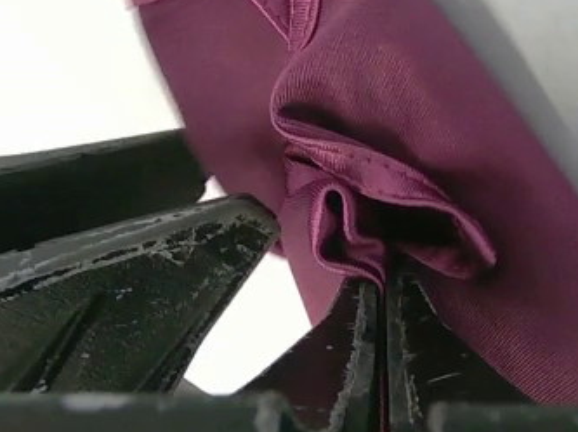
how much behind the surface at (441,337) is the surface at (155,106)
15.3 centimetres
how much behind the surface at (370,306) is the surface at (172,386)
2.3 centimetres
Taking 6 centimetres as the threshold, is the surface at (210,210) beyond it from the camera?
yes
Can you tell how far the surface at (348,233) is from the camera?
12.4 centimetres
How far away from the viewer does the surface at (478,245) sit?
11.7 centimetres
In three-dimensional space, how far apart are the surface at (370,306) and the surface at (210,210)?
3.7 centimetres
